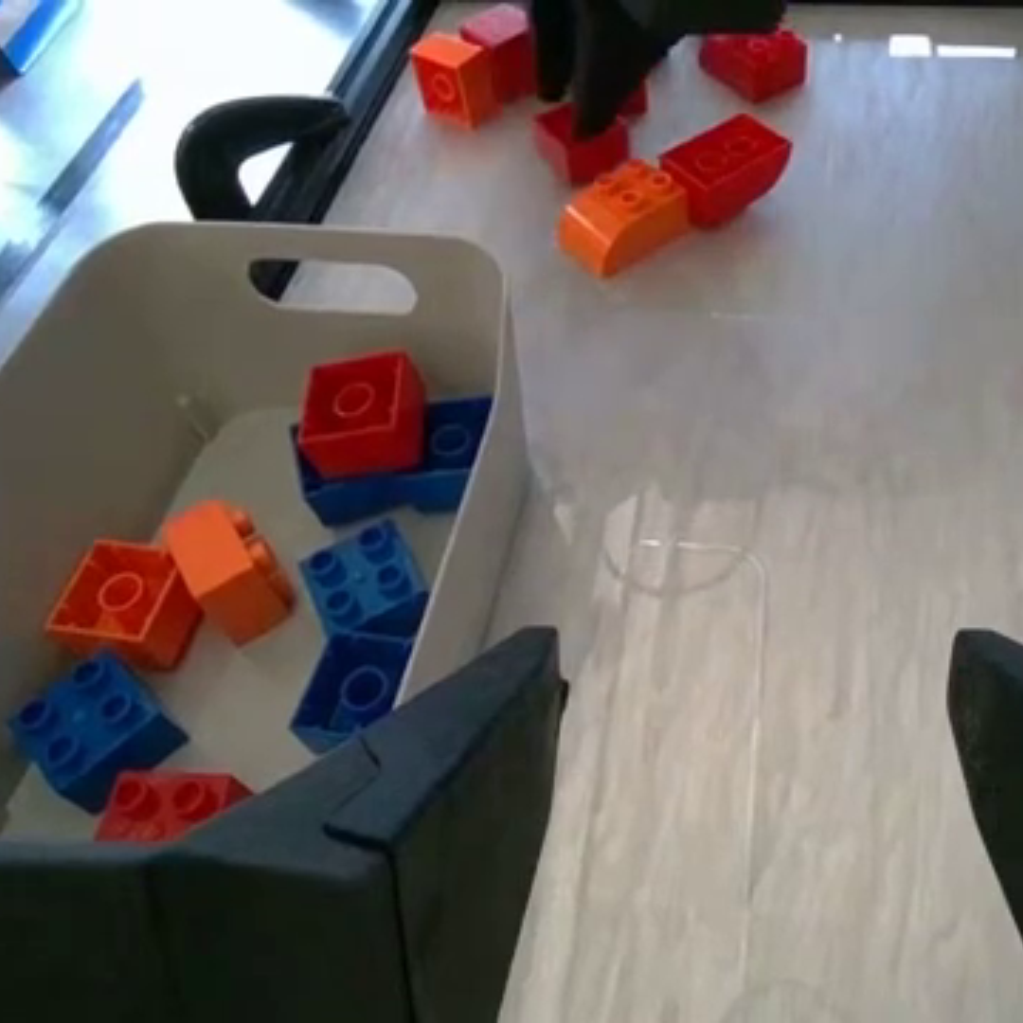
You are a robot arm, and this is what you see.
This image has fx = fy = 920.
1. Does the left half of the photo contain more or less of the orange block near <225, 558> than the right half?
More
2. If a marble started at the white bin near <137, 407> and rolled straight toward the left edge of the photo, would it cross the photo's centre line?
No
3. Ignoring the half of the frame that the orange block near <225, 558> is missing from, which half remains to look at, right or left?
Left
